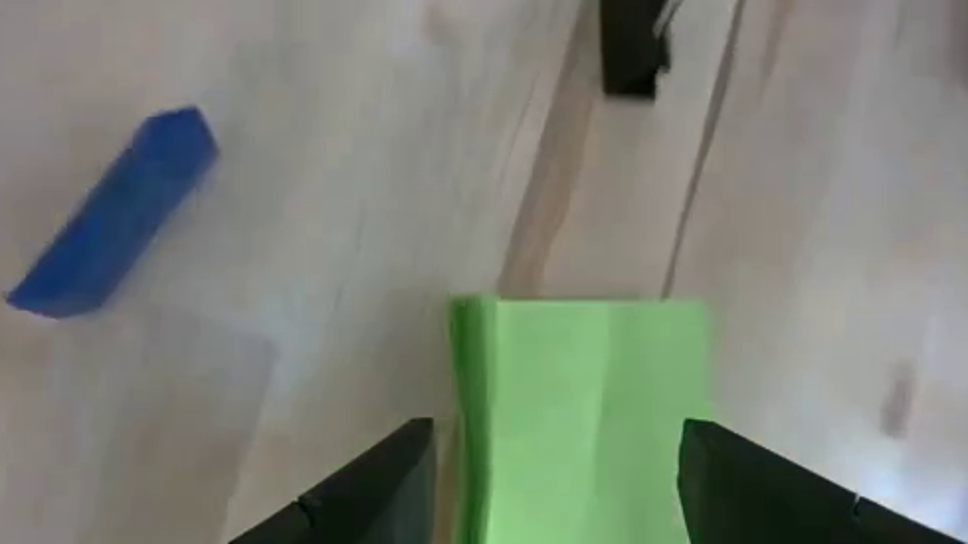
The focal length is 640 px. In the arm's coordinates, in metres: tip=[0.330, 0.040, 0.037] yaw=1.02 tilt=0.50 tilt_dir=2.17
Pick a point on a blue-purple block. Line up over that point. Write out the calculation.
Blue-purple block: at (113, 184)
Going straight down, the gripper lands at: (509, 434)
Offset right in the picture ≈ -0.083 m
Offset up in the picture ≈ 0.050 m
Picture right, in the arm's axes = (cos(yaw), sin(yaw)) = (cos(1.02), sin(1.02)) = (0.523, 0.852)
Picture up, in the arm's axes = (-sin(yaw), cos(yaw)) = (-0.852, 0.523)
Move = offset right · picture right + offset up · picture up = -0.083 · (0.523, 0.852) + 0.050 · (-0.852, 0.523) = (-0.086, -0.045) m
New position = tip + move = (0.330, 0.040) + (-0.086, -0.045) = (0.244, -0.005) m
Distance to move = √((-0.086)² + (-0.045)²) = 0.097 m
Lined up before the move (within 0.02 m)? 0.097 ≥ 0.02, so no
